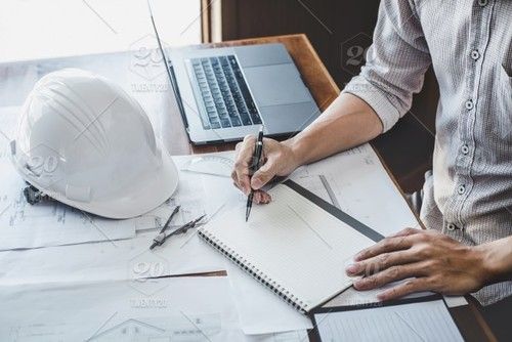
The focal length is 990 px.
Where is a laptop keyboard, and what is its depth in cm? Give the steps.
Position in the image: (224, 93)
Opposite edges: (206, 57), (241, 125)
Span in the image = √((241 − 206)² + (125 − 57)²) = 76 px
True span ≈ 12.4 cm
Distance from the camera = focal length × true span / span in the image = 990 × 12.4 / 76 = 161.5 cm
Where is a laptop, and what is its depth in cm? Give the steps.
Position in the image: (238, 90)
Opposite edges: (170, 78), (317, 109)
Span in the image = √((317 − 170)² + (109 − 78)²) = 150 px
True span ≈ 24.6 cm
Distance from the camera = focal length × true span / span in the image = 990 × 24.6 / 150 = 162.4 cm
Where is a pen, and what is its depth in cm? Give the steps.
Position in the image: (255, 168)
Opposite edges: (246, 221), (262, 125)
Span in the image = √((262 − 246)² + (221 − 125)²) = 97 px
True span ≈ 14.2 cm
Distance from the camera = focal length × true span / span in the image = 990 × 14.2 / 97 = 144.9 cm
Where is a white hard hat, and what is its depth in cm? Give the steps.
Position in the image: (91, 146)
Opposite edges: (28, 99), (165, 200)
Span in the image = √((165 − 28)² + (200 − 99)²) = 170 px
True span ≈ 23.2 cm
Distance from the camera = focal length × true span / span in the image = 990 × 23.2 / 170 = 135.1 cm
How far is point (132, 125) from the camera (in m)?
1.364
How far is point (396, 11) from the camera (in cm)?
153.0
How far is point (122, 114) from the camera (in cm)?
135.9
